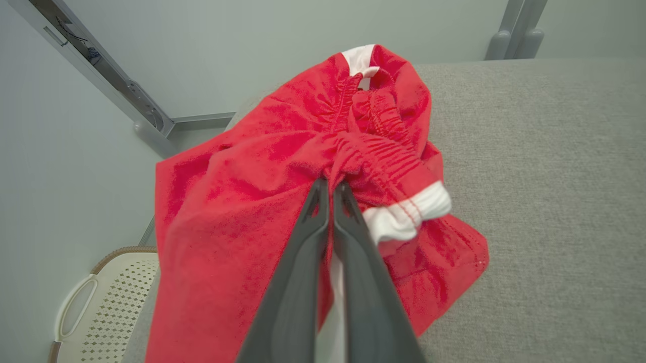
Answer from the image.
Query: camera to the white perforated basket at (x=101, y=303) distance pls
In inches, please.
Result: 18.6 in.
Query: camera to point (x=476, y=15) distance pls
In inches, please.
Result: 19.4 in.
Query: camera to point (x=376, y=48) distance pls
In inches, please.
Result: 8.9 in.
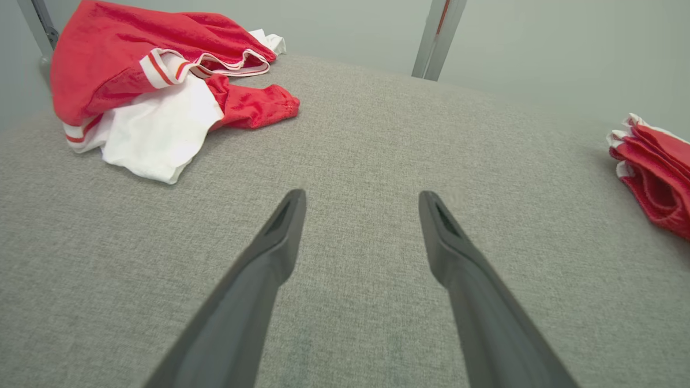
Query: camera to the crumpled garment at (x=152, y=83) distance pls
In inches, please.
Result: 8.6 in.
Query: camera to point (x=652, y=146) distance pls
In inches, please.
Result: 9.7 in.
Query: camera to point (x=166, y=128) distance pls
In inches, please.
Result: 8.5 in.
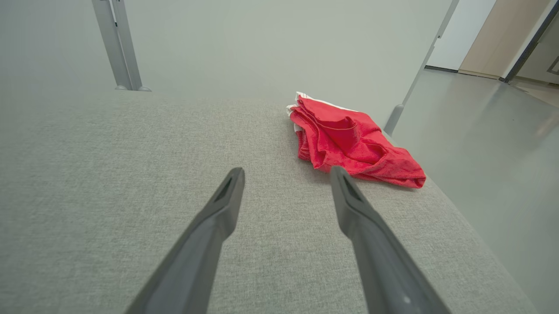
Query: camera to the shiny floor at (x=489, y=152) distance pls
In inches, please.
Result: 63.6 in.
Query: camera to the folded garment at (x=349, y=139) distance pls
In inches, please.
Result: 9.7 in.
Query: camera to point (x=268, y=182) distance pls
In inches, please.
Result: 9.3 in.
